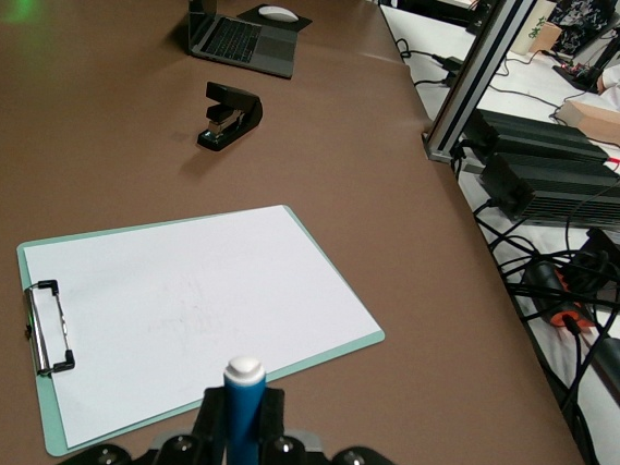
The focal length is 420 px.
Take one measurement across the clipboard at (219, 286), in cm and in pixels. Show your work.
Actual size ≈ 29.5 cm
Edge pixels: (53, 345), (322, 251)
Apparent size = √((322 − 53)² + (345 − 251)²) = 285 px
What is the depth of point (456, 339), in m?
0.448
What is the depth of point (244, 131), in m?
0.663
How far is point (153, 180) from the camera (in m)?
0.532
